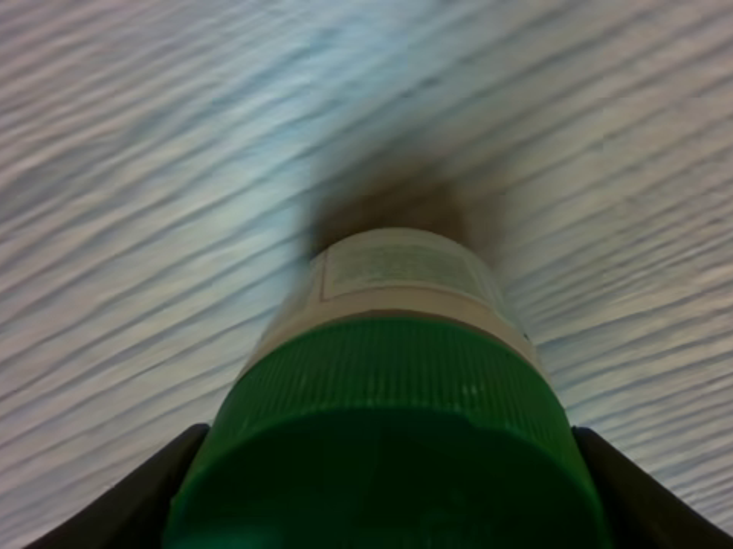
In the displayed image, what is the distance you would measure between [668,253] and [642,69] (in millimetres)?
61

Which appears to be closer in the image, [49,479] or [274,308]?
[274,308]

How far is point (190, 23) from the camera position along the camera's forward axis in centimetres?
15.1

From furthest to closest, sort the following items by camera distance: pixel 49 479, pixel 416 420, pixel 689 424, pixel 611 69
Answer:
pixel 49 479 → pixel 689 424 → pixel 611 69 → pixel 416 420

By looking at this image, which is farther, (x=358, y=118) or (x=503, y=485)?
(x=358, y=118)

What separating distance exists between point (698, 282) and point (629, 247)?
28 mm

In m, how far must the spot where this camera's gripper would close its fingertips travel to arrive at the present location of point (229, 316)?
0.099

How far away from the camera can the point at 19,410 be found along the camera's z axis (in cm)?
18.9

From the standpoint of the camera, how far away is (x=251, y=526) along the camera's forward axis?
69 mm

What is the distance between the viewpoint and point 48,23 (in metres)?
0.154

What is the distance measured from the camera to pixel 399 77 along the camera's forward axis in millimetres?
151

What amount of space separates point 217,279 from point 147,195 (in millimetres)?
35

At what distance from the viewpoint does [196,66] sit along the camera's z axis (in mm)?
154

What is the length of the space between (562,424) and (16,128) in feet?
0.587

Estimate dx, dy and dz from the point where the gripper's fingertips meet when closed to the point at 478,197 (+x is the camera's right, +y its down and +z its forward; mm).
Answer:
(30, -60, 65)

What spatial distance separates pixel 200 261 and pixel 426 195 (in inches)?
3.09

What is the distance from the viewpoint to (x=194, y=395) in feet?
0.603

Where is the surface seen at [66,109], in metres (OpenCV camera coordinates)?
(-0.093, -0.052, 0.160)

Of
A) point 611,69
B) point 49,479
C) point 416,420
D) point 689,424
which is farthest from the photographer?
point 49,479

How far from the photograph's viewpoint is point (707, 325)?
166mm

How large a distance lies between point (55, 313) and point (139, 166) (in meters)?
0.061

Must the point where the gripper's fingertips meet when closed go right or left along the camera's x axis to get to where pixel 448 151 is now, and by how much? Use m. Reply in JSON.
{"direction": "right", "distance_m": 0.019}

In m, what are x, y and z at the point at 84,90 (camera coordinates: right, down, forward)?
(-0.086, -0.057, 0.158)

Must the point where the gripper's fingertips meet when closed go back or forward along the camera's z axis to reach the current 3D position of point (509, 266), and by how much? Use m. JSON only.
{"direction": "forward", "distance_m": 0.070}

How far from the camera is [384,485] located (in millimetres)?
68

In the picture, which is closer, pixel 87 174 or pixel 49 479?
pixel 87 174

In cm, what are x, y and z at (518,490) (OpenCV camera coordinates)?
(2.1, 3.0, 6.7)
